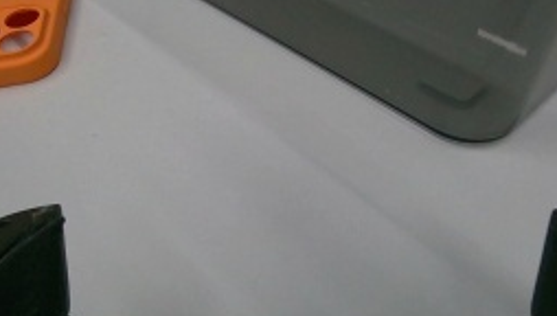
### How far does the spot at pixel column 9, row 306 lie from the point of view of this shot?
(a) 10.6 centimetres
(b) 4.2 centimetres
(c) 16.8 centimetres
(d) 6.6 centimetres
(d) 6.6 centimetres

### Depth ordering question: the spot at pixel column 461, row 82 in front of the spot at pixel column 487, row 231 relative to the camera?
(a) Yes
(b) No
(b) No

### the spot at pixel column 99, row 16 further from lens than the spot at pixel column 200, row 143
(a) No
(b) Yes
(b) Yes

